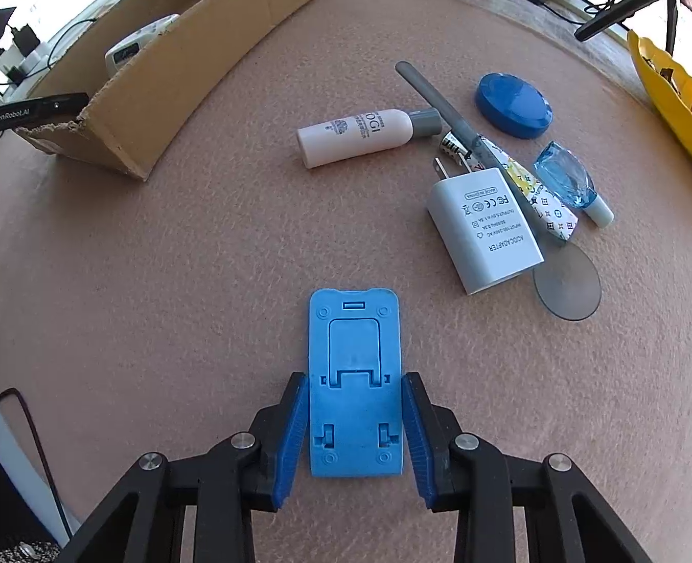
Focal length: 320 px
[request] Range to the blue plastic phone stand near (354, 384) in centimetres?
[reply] 12.0
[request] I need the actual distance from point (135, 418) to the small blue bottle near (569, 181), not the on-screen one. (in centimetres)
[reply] 25.9
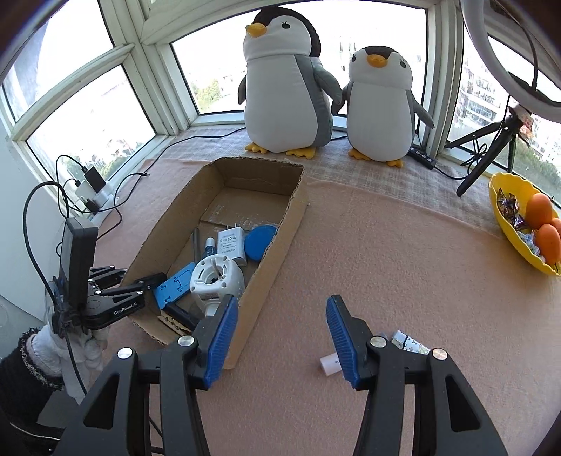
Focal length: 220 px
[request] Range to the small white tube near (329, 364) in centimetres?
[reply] 18.2
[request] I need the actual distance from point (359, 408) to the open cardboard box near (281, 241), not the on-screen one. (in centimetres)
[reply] 20.3
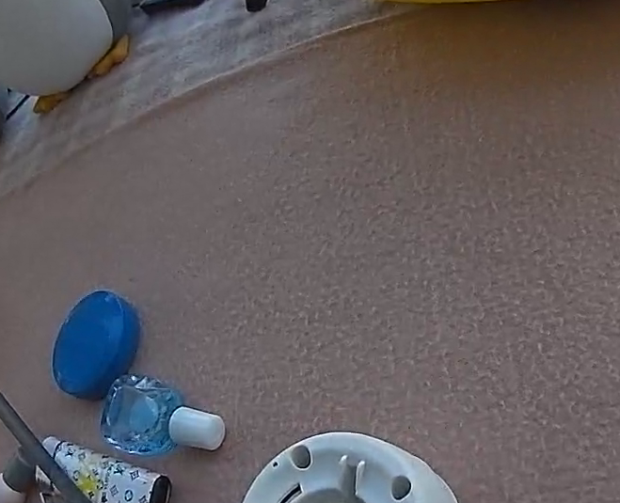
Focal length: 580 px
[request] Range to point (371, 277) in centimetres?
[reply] 21.1
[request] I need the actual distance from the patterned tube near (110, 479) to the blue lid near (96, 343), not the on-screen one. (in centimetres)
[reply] 6.4
